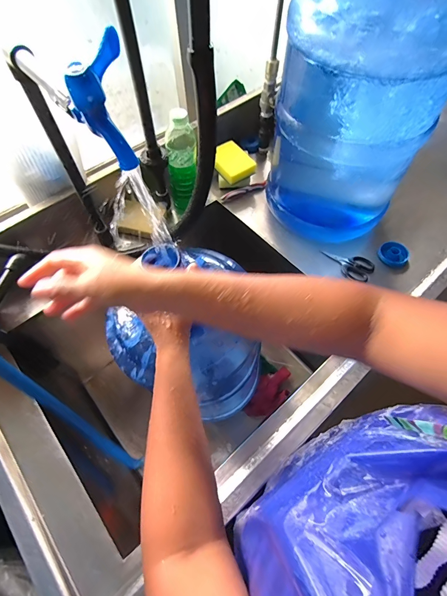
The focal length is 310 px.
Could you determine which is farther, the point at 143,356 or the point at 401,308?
the point at 143,356

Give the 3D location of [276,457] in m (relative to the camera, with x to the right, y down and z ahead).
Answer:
(0.080, 0.239, 0.468)

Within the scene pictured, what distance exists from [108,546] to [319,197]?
27.41 inches

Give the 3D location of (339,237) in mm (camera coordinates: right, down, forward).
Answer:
(238, -124, 642)

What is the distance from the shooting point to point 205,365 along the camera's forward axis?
0.72 metres

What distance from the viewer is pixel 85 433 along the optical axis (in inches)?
22.54

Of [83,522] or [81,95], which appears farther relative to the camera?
[83,522]

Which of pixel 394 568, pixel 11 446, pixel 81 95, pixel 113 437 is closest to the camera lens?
pixel 394 568

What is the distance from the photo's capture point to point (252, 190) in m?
0.74

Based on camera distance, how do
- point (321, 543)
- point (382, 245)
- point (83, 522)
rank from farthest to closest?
point (382, 245) → point (83, 522) → point (321, 543)

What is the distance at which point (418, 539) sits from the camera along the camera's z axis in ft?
0.53

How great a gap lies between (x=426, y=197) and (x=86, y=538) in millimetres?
909

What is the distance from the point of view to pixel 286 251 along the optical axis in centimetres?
65.2

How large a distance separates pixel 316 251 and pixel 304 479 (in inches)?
18.83

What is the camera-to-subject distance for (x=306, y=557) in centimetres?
18.7

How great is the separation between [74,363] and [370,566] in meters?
0.85

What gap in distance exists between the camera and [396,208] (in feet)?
2.31

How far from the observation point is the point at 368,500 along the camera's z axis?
199 millimetres

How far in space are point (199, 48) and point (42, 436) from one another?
1.811ft

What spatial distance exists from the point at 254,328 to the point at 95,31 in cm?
64.5

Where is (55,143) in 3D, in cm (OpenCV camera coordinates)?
(-24.3, -22.3, 45.0)

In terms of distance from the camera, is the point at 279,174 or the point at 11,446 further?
the point at 279,174

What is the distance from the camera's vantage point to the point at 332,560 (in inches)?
7.04
